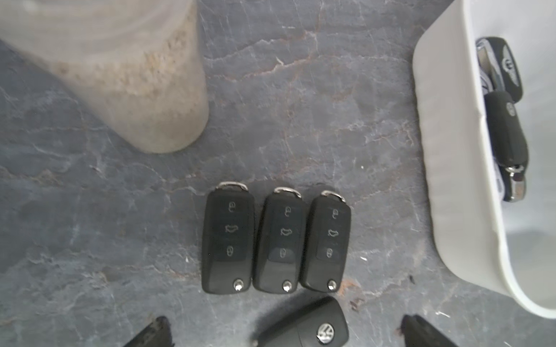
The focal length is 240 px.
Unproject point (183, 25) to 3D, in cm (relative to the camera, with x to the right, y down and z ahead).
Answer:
(-3.2, -4.6, 8.6)

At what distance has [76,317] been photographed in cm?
14.7

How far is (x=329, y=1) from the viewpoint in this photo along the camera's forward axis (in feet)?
0.741

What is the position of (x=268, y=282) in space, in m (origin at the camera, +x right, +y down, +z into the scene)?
(-0.006, 0.068, 0.159)

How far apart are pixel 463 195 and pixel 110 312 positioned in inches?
9.77

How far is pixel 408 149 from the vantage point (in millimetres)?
221

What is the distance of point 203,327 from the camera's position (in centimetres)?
16.0

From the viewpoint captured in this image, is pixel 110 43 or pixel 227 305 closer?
pixel 110 43

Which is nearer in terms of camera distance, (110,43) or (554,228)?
(110,43)

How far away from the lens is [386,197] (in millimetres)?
208

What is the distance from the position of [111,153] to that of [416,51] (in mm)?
264

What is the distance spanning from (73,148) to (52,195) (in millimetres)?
30

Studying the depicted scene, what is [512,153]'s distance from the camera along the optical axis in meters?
0.204

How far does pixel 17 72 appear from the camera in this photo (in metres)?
0.162

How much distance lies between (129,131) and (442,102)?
0.712ft

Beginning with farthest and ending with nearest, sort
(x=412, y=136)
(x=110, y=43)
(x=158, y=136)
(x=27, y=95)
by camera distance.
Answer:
(x=412, y=136), (x=27, y=95), (x=158, y=136), (x=110, y=43)

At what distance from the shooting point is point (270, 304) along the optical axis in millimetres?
172

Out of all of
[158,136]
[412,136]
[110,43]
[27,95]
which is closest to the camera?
[110,43]

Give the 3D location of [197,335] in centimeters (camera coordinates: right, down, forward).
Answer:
(-5.4, 10.2, 15.9)

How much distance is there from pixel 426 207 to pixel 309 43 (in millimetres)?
172

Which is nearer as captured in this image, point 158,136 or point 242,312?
point 158,136

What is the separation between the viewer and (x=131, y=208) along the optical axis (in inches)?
6.43

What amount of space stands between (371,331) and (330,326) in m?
0.049
